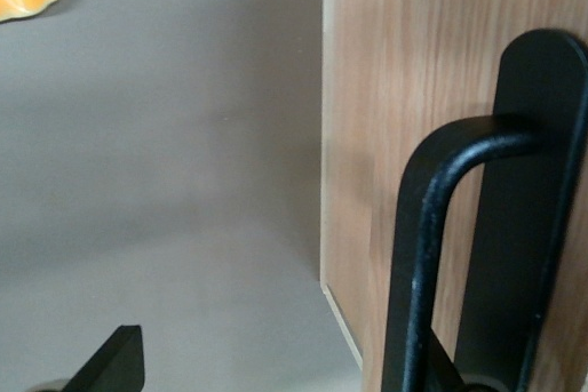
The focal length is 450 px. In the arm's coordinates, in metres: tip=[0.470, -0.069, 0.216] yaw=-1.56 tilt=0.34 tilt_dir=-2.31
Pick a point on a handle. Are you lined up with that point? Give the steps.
Handle: pixel (432, 263)
Where the gripper would land: (219, 134)
Offset right in the picture: about 0.037 m
Offset up in the picture: about 0.043 m, after correcting for the viewing angle (in raw pixels, the point is below the landing spot)
Picture right, in the arm's axes = (cos(yaw), sin(yaw)) = (cos(-1.56), sin(-1.56)) = (0.011, -1.000)
Picture up, in the arm's axes = (-sin(yaw), cos(yaw)) = (1.000, 0.011)
Move = offset right * picture right + offset up * picture up = 0.037 * (0.011, -1.000) + 0.043 * (1.000, 0.011) = (0.043, -0.037) m
New position = tip + move = (0.470, -0.069) + (0.043, -0.037) = (0.513, -0.106) m
Length of the move = sqrt(0.043^2 + (-0.037)^2) = 0.057 m
Lined up (within 0.02 m)? 0.057 >= 0.02, so no
